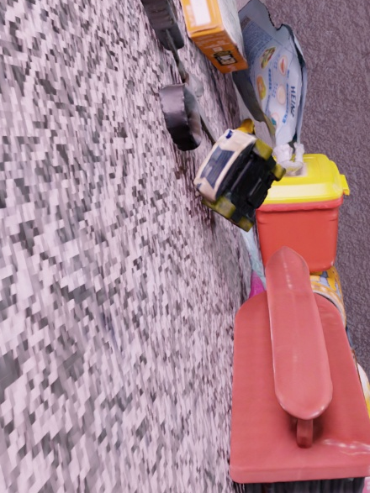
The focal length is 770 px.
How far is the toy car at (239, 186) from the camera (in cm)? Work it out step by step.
Endpoints: (261, 139), (216, 212)
Real size ≈ 4.5 cm
Apparent size = √((261 − 216)² + (212 − 139)²) = 86 px
Depth = focal length × real size / apparent size = 770 × 4.5 / 86 = 40.3 cm
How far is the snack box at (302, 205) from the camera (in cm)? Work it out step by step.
Endpoints: (311, 153), (311, 272)
Real size ≈ 9.8 cm
Apparent size = 272 − 153 = 119 px
Depth = focal length × real size / apparent size = 770 × 9.8 / 119 = 63.4 cm
